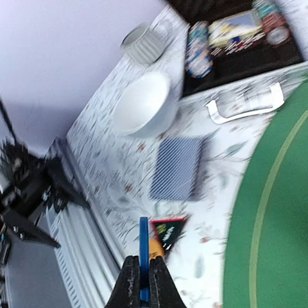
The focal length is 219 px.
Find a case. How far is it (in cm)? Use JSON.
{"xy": [237, 48], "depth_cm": 30.3}
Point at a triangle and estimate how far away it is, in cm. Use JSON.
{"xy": [168, 231], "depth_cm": 26.4}
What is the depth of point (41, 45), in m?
0.55
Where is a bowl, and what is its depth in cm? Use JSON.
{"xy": [142, 106], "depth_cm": 38.4}
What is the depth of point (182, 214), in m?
0.27
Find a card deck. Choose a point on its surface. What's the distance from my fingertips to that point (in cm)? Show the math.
Where the fingertips would meet: at (144, 264), depth ≈ 9.3 cm
Card deck: at (179, 167), depth ≈ 27.5 cm
Forward = object depth - fingertip depth = 27.5 - 9.3 = 18.2 cm
Right of the fingertips ≈ 4.6 cm
Down from the fingertips ≈ -3.4 cm
Distance = √(forward² + right² + down²) = √(18.2² + 4.6² + (-3.4)²) = 19.1 cm
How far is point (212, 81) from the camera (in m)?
0.29
